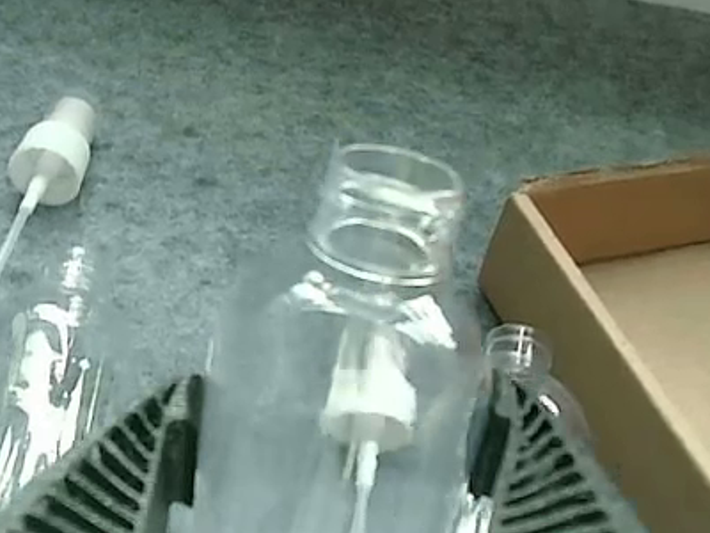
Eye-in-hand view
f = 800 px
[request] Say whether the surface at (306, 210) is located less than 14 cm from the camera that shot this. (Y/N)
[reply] N
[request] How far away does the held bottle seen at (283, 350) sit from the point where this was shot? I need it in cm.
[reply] 12.3 cm
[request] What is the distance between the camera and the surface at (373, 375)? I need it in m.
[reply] 0.123 m
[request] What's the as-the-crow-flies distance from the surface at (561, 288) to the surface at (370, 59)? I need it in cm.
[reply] 16.6 cm
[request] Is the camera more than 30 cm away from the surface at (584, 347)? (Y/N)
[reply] N
